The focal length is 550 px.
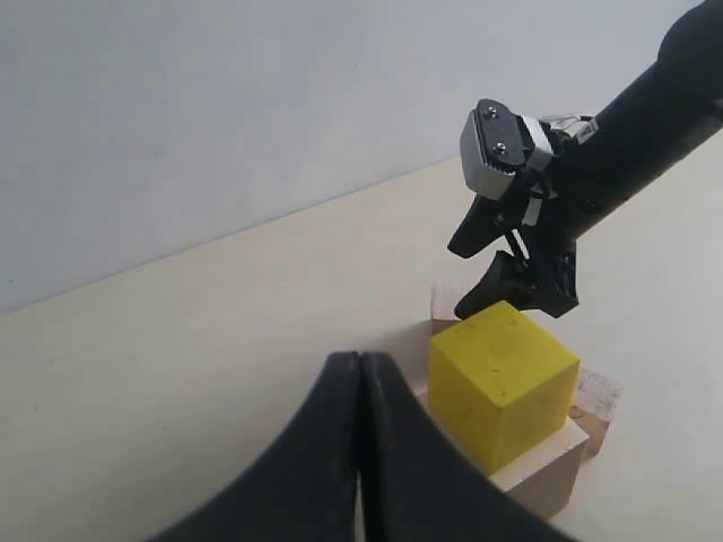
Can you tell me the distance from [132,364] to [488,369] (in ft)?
1.15

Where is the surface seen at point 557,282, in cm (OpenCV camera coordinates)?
(12.3, 2.3, 34.6)

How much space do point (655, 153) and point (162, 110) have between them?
44.2 cm

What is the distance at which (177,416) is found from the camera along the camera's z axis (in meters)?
0.47

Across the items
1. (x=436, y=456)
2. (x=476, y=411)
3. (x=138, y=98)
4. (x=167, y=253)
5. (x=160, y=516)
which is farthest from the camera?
(x=167, y=253)

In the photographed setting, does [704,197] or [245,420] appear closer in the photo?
[245,420]

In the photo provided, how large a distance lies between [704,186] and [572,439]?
0.49 m

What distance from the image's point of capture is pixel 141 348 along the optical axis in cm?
52.8

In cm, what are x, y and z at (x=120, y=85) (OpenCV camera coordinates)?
(-22.2, -14.9, 52.1)

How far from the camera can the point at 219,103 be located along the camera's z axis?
22.63 inches

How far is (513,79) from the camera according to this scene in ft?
2.47

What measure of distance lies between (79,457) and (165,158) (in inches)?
11.49

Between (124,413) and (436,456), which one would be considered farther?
(124,413)

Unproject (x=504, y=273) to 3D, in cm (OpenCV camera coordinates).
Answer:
(9.2, 1.8, 35.3)

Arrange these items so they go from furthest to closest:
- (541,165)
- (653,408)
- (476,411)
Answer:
(653,408), (541,165), (476,411)

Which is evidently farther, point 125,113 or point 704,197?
point 704,197

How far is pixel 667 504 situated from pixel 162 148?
0.53 metres

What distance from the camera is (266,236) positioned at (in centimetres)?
65.7

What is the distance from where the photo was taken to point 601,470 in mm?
404

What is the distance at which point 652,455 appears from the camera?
1.347 feet

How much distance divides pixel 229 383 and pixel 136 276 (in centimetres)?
20.2

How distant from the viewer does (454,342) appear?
1.057 feet

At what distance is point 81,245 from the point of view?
58.4cm
